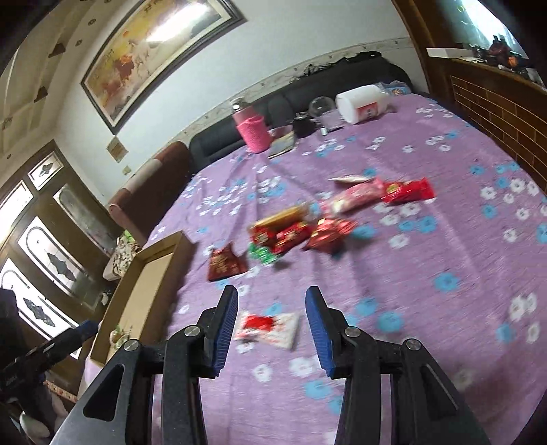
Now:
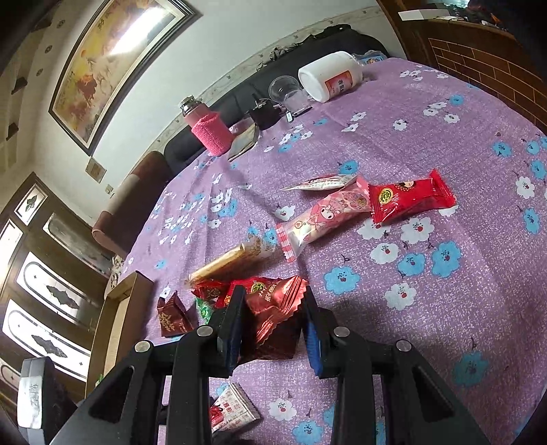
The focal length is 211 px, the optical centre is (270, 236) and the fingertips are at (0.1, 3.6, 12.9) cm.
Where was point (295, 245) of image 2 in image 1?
[333, 212]
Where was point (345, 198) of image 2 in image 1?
[367, 187]
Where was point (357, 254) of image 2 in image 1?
[373, 219]
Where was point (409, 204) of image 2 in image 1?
[406, 193]
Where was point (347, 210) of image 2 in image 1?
[368, 193]
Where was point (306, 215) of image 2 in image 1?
[342, 194]
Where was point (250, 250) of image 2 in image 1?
[303, 210]
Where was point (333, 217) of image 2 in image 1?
[359, 196]
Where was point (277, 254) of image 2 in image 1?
[318, 219]
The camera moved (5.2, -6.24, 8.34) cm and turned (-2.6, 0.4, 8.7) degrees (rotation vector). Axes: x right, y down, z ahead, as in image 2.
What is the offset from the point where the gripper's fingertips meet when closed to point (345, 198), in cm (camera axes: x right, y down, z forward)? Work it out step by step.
Same point in image 1: (367, 187)
Lens distortion: too large to triangulate
Depth ≈ 16.1 cm
Right of the camera ≈ 6.1 cm
Down from the camera ≈ -3.0 cm
Offset = (right, down, depth) - fingertips = (6.1, -3.0, 16.1) - (0.1, 3.6, 12.9) = (6.0, -6.6, 3.2) cm
If I closed now, would that point be between the fingertips? no
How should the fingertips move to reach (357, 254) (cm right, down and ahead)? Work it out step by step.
Same point in image 1: (373, 219)
Lens distortion: too large to triangulate
Depth ≈ 14.8 cm
Right of the camera ≈ 6.5 cm
Down from the camera ≈ 1.4 cm
Offset = (right, down, depth) - fingertips = (6.5, 1.4, 14.8) - (0.1, 3.6, 12.9) = (6.4, -2.2, 1.9) cm
If I closed now, would that point be between the fingertips? no
